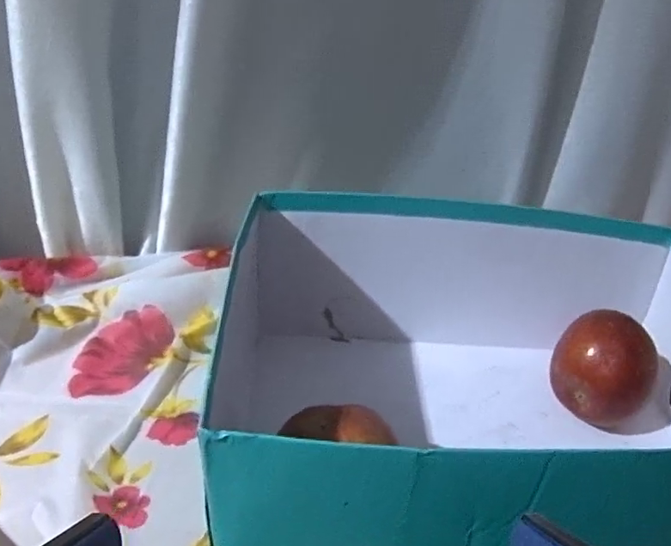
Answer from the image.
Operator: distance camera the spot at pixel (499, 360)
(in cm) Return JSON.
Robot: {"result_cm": 43.3}
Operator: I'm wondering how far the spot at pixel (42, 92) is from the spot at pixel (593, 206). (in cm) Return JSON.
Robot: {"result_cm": 48.4}
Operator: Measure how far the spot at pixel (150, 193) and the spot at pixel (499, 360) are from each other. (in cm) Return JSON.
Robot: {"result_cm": 29.4}
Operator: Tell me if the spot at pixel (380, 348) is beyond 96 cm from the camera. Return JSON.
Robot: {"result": false}
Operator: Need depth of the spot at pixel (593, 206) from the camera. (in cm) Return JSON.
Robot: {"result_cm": 58.1}
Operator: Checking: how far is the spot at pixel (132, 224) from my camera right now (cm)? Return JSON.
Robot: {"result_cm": 50.5}
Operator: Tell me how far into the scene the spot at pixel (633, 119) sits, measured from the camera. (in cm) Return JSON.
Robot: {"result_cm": 53.1}
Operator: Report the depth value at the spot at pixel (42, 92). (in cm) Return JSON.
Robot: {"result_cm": 40.8}
